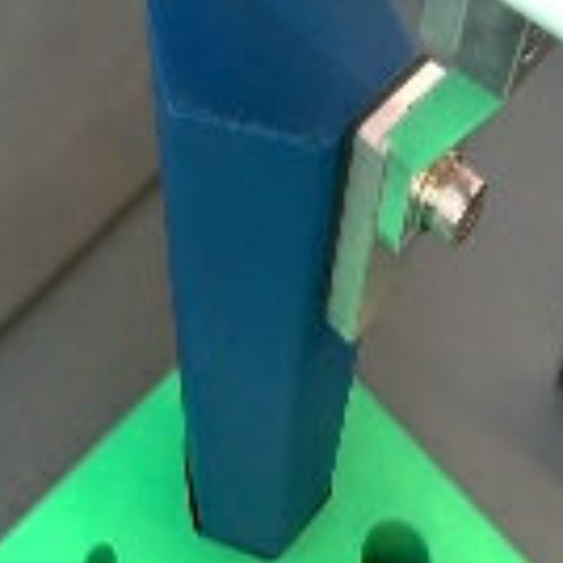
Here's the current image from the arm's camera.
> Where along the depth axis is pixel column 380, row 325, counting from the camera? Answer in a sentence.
The depth is 31.8 cm.
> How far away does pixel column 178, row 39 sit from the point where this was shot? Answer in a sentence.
It's 12.9 cm away.
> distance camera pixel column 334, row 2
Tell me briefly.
Somewhere near 13.6 cm.
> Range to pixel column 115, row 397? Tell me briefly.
Estimated at 29.9 cm.
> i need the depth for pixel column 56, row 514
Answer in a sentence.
It's about 21.8 cm away.
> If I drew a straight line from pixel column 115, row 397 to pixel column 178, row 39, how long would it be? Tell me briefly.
Around 19.5 cm, point to point.
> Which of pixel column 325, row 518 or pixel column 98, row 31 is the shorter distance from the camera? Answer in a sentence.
That's pixel column 325, row 518.
